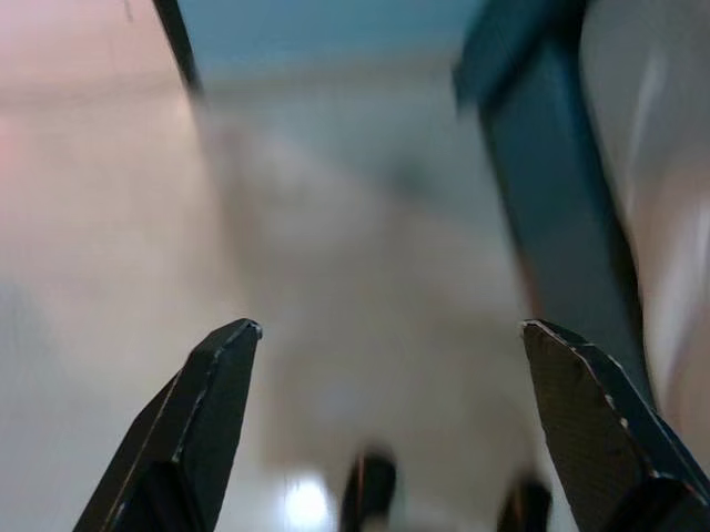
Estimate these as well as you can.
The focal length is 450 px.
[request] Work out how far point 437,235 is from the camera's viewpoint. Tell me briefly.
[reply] Estimated at 73.2 cm.
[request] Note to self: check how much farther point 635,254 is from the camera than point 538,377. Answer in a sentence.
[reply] That's about 39.2 cm.
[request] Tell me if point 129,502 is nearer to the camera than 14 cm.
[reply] yes
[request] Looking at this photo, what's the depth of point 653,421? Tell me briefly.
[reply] Looks like 7.1 cm.
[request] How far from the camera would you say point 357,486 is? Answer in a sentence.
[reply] The camera is 60.1 cm from point 357,486.
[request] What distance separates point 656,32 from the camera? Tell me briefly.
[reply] Somewhere near 42.6 cm.
